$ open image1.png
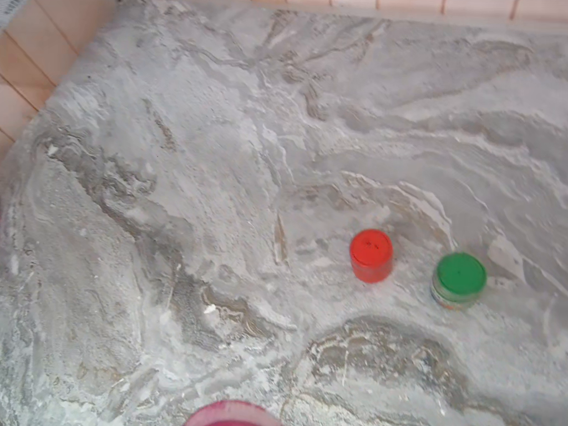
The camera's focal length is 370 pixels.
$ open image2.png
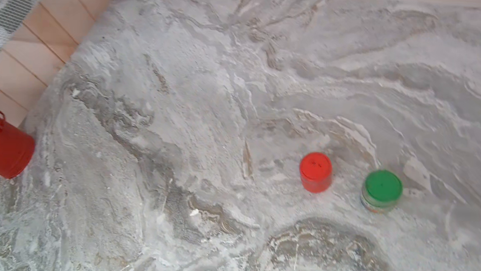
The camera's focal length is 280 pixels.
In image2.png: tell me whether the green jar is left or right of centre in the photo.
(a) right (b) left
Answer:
(a) right
